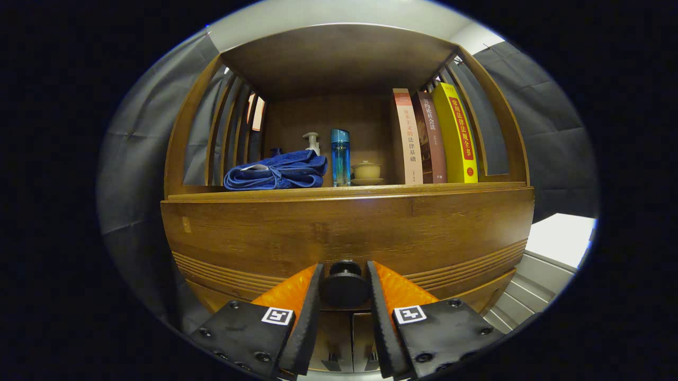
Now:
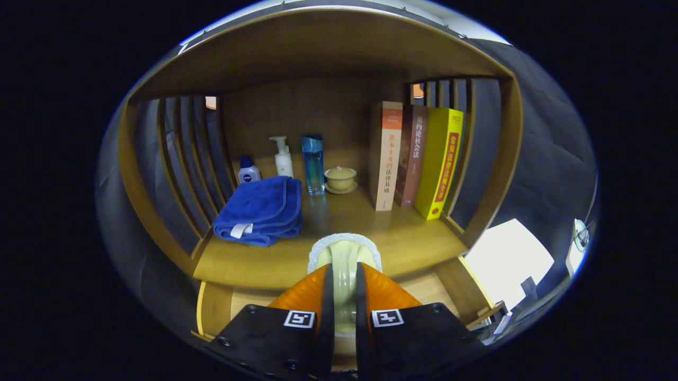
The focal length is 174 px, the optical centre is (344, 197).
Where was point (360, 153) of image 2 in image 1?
[385, 153]
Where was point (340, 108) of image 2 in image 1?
[364, 114]
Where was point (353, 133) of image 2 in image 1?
[378, 134]
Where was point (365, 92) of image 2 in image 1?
[383, 102]
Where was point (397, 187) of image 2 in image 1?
[424, 162]
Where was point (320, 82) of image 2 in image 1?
[347, 95]
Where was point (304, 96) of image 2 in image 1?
[334, 105]
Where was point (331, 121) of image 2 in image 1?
[358, 124]
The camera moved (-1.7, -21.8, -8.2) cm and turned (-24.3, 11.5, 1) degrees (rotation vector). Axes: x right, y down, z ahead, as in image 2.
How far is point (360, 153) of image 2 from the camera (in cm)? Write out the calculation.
In image 1: (385, 153)
Lens distortion: too large to triangulate
Depth by eye ≈ 50.9 cm
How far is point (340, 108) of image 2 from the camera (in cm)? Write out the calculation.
In image 1: (364, 114)
Lens distortion: too large to triangulate
Depth by eye ≈ 42.5 cm
